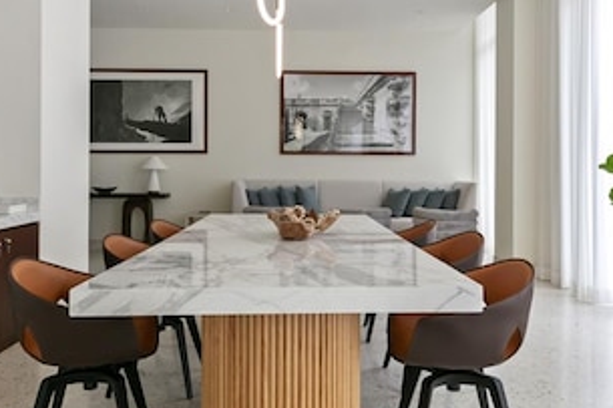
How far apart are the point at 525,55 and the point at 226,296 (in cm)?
573

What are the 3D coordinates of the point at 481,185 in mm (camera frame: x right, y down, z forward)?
(2364, -260, 8589)

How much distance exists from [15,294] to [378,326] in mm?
2953

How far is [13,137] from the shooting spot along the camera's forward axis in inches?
171

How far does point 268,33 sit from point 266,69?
0.51 metres

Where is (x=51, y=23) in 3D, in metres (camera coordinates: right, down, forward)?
(-1.78, -1.28, 4.46)

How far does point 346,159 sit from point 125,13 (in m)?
3.46

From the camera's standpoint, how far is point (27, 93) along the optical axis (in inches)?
170

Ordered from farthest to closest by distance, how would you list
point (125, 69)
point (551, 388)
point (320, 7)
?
point (125, 69)
point (320, 7)
point (551, 388)

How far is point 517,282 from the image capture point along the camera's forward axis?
245 cm

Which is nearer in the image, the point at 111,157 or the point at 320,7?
the point at 320,7

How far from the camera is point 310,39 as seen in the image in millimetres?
8760

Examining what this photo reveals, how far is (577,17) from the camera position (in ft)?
18.0

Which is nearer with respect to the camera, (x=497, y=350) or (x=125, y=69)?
(x=497, y=350)

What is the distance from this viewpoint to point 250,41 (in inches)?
343

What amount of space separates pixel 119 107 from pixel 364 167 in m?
3.48

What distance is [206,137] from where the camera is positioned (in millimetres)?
8851

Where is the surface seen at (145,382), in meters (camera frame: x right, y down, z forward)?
(-0.84, 0.93, 3.49)

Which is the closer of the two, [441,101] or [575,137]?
[575,137]

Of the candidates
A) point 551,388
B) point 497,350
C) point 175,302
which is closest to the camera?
point 175,302

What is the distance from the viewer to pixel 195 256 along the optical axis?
232 centimetres

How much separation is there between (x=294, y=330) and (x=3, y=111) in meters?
3.19

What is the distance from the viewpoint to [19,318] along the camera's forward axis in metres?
2.30
